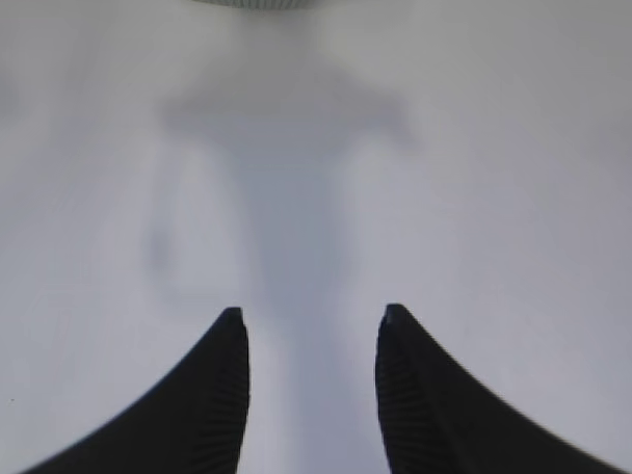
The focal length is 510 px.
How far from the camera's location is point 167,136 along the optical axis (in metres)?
0.359

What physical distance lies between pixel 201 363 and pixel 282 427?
0.298m

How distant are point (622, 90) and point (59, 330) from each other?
45.3cm

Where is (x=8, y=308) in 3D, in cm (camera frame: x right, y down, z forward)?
(-20.5, 4.7, 34.6)

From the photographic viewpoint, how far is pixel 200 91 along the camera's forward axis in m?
0.362

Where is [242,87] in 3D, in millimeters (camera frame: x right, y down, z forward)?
(-53, -108, 366)

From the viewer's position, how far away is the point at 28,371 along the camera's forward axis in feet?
1.142

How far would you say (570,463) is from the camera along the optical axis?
6.3 cm

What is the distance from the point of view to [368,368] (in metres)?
0.375

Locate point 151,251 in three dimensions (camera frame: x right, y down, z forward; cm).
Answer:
(-11.5, 1.0, 35.8)

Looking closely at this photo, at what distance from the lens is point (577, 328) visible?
0.395 metres

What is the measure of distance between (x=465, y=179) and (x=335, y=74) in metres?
0.126

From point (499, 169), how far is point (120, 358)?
306mm

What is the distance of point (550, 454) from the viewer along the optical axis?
0.215ft

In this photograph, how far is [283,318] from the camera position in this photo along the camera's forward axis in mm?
368

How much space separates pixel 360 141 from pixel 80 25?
213 mm

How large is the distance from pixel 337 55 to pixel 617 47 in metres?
0.224

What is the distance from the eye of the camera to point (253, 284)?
36.6 cm
